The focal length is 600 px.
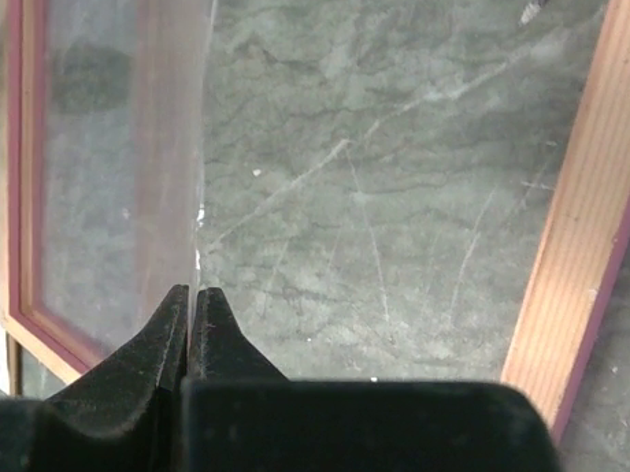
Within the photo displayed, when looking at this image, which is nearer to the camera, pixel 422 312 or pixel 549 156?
pixel 549 156

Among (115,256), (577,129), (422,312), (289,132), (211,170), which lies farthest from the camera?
(115,256)

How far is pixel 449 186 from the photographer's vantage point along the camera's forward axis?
205mm

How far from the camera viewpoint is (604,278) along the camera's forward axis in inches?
7.03

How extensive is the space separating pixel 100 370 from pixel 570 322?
142 mm

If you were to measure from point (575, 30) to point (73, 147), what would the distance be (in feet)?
0.874

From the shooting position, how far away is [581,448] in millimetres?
194

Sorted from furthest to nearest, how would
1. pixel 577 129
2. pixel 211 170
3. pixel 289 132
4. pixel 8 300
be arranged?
pixel 8 300 > pixel 211 170 > pixel 289 132 > pixel 577 129

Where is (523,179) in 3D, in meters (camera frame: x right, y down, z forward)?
(0.062, -0.017, 0.191)

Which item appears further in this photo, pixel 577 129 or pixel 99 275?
pixel 99 275

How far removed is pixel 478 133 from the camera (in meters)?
0.196

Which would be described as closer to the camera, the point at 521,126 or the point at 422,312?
the point at 521,126

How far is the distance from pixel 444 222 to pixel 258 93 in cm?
9.4

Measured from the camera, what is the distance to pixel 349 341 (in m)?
0.239

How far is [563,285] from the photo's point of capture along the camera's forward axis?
183mm

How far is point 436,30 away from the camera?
198 millimetres

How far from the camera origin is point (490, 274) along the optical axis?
0.662 ft

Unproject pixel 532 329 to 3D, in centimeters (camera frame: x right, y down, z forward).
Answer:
(6.4, 2.8, 19.0)

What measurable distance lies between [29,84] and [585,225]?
31.6 centimetres

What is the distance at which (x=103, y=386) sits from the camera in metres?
0.080

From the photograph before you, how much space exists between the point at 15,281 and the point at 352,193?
0.269 m

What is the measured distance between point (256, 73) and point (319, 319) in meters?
0.105

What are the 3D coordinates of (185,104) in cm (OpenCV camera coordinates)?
(-6.1, -6.2, 27.2)
